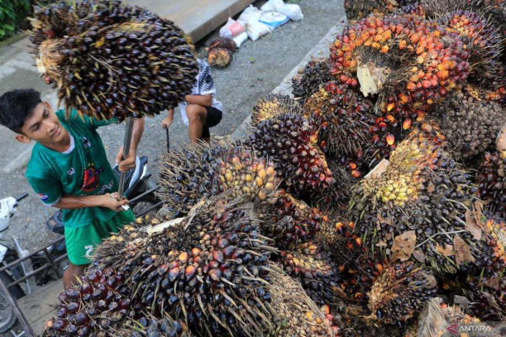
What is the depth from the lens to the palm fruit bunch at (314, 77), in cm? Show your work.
Edges: (291, 92), (329, 63)
True size parallel to the image plane ≈ 32.9 cm
Size in pixels = √((329 - 291)² + (92 - 63)²) = 48 px
Focal length ≈ 360 px
Depth = focal length × true size / size in pixels = 360 × 32.9 / 48 = 246.8 cm
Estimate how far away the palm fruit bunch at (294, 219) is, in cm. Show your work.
Edges: (265, 200), (307, 240)
True size parallel to the image plane ≈ 28.3 cm
Size in pixels = √((307 - 265)² + (240 - 200)²) = 58 px
Depth = focal length × true size / size in pixels = 360 × 28.3 / 58 = 175.7 cm
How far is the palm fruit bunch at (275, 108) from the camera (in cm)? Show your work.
Edges: (250, 117), (300, 104)
True size parallel to the image plane ≈ 32.9 cm
Size in pixels = √((300 - 250)² + (117 - 104)²) = 52 px
Depth = focal length × true size / size in pixels = 360 × 32.9 / 52 = 227.8 cm
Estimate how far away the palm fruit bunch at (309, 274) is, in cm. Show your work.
Edges: (283, 249), (333, 302)
True size parallel to the image plane ≈ 35.4 cm
Size in pixels = √((333 - 283)² + (302 - 249)²) = 73 px
Depth = focal length × true size / size in pixels = 360 × 35.4 / 73 = 174.6 cm
